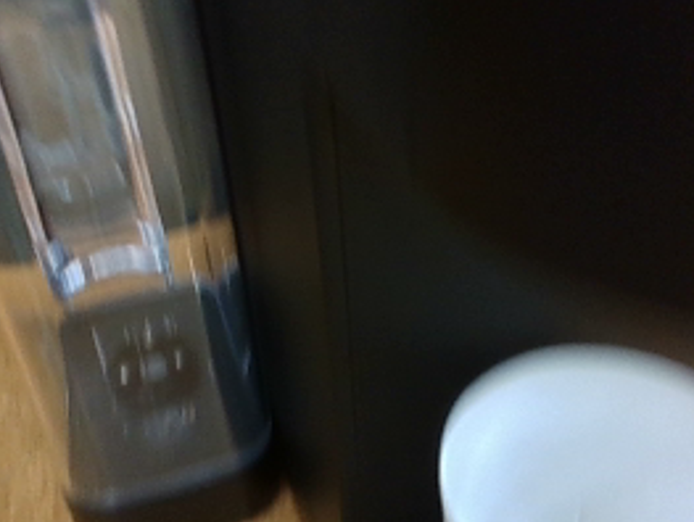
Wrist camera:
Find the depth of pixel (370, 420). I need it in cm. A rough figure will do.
Around 20 cm
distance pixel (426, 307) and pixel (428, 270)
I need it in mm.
Around 10 mm
